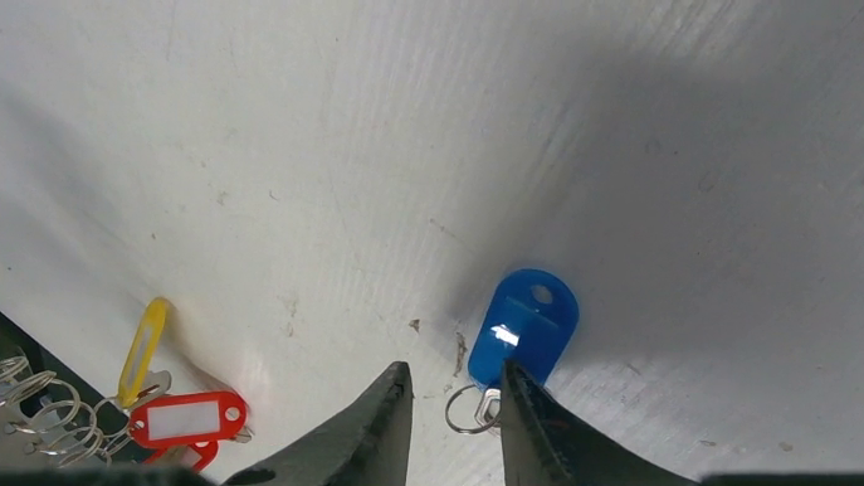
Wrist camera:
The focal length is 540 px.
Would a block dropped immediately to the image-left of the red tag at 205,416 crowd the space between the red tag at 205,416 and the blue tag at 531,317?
No

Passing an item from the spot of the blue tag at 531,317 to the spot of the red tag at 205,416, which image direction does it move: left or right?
Left

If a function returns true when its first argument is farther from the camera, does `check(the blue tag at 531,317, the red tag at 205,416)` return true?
No

